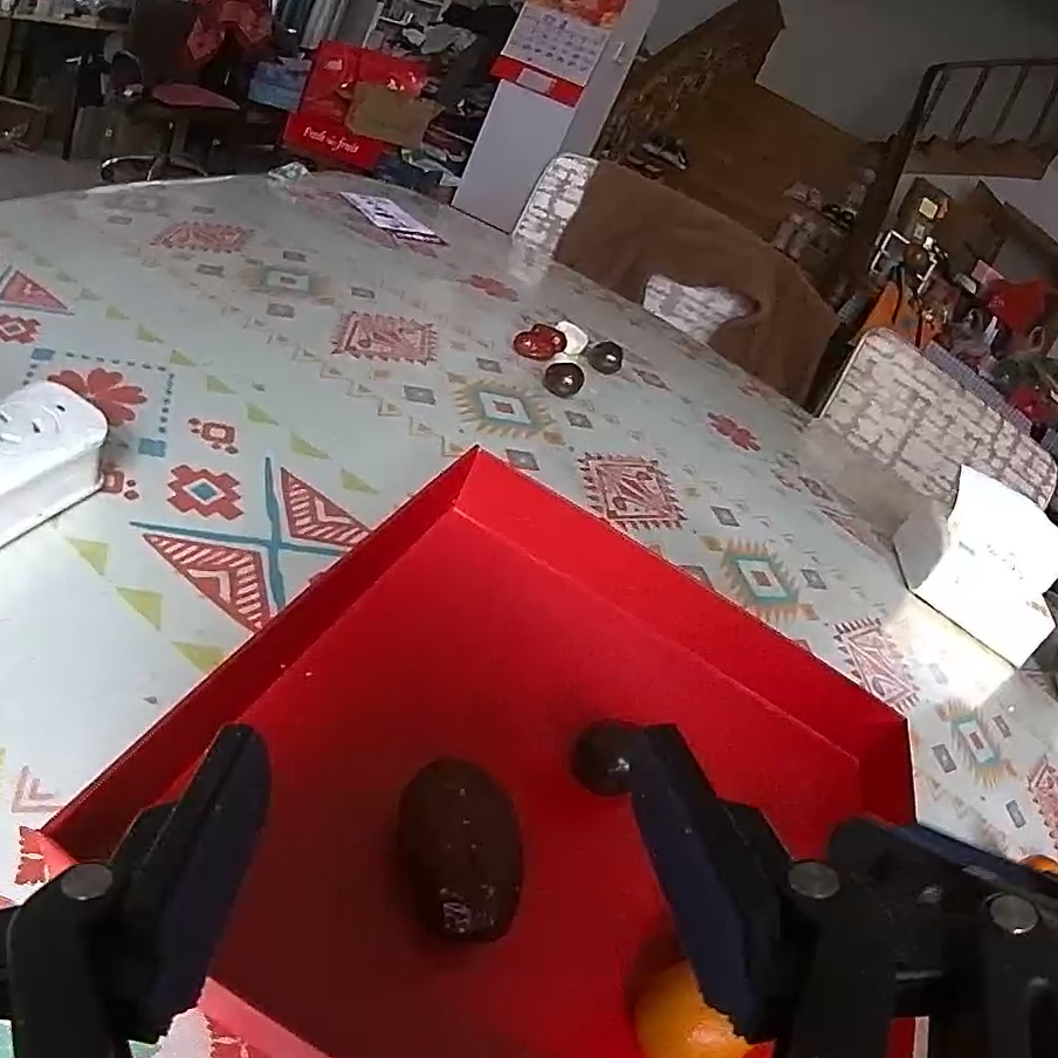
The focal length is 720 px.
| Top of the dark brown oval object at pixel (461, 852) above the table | 3.0 cm |
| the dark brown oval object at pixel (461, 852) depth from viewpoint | 17.0 cm |
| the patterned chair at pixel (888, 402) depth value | 87.0 cm |
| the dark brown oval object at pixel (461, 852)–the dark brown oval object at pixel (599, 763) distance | 6.7 cm |
